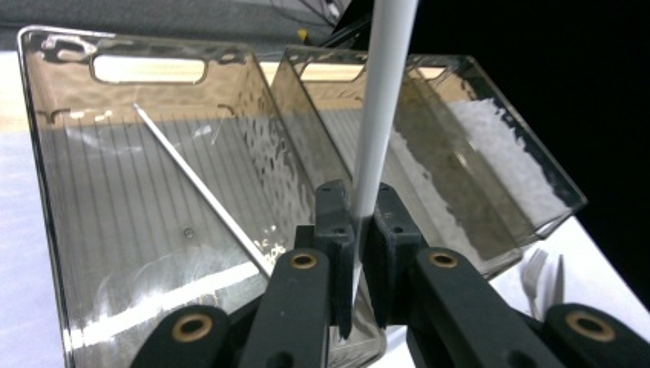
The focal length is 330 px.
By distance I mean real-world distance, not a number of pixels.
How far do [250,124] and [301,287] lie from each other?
0.864 feet

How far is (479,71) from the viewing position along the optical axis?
0.49 meters

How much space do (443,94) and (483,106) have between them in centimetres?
7.0

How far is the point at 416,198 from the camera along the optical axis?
0.40m

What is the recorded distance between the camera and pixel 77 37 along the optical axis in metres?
0.22

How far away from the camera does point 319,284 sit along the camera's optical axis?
0.06 metres

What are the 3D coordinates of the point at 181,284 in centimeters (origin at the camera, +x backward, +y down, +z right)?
(-23.7, 7.1, -10.2)

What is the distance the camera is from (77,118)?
0.863 ft

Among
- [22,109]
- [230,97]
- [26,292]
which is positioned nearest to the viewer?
[26,292]

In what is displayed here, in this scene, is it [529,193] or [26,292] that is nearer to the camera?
[26,292]

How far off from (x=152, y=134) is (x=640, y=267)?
1.02 m

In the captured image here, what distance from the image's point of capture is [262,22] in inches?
58.74

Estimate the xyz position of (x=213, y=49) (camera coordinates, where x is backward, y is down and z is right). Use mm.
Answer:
(-270, -110, -90)

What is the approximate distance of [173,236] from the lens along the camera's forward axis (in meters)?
0.25

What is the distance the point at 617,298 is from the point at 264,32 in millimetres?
1459

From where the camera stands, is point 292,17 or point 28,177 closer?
point 28,177

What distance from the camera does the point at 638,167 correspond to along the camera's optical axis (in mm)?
680

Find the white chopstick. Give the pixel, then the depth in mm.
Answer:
[380,123], 72 mm
